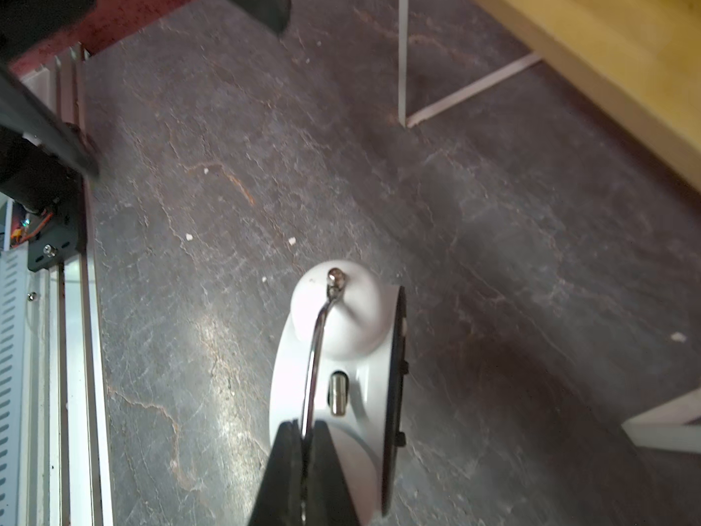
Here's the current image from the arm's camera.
Assess if pixel (611, 459) is at a larger distance from the camera than pixel (132, 304).
Nope.
How far is pixel (520, 349) from me, looking through this camera?
~10.4 in.
How far from the camera would you say pixel (308, 524) is?
~2.6 in.
What's the camera depth reading for pixel (86, 511)?
~9.9 in.
In this picture, how far from the camera is pixel (676, 282)?
~10.7 in.
I need to know: is pixel (4, 491) over 20 in from the camera?
Nope.
